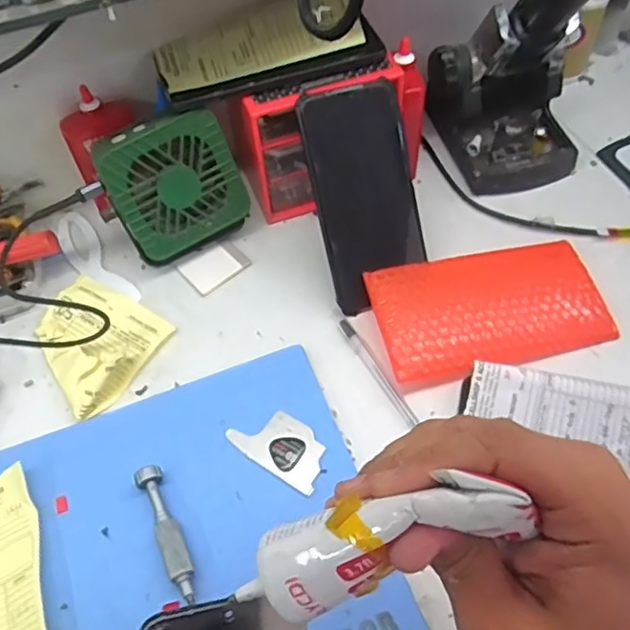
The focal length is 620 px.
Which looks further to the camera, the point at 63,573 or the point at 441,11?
the point at 441,11

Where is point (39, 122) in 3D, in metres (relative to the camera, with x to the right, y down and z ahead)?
(-0.229, -0.160, 0.514)

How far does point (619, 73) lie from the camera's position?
664mm

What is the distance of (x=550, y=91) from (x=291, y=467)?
41.0 centimetres

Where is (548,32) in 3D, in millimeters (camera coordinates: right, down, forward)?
(182, -220, 481)

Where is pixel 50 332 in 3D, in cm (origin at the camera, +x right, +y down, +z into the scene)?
(-21.0, 1.4, 48.9)

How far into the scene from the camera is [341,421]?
17.39 inches

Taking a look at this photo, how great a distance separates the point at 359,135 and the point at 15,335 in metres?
0.314

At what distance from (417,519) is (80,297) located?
38.6 centimetres

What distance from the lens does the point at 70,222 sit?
1.843ft

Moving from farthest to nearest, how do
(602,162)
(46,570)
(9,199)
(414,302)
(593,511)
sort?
(602,162) → (9,199) → (414,302) → (46,570) → (593,511)

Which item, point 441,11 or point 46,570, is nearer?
point 46,570

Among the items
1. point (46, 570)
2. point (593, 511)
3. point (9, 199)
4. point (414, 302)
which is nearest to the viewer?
point (593, 511)

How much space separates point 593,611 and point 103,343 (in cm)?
38.1

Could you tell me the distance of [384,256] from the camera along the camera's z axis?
482 mm

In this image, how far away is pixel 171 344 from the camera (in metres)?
0.485

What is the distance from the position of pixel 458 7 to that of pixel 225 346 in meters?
0.404

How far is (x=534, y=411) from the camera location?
1.383ft

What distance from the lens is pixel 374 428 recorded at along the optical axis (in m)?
0.435

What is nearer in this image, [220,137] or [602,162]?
[220,137]

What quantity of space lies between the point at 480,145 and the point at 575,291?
6.97 inches

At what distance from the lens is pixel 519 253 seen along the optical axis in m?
0.501

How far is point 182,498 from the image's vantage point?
40.7 centimetres
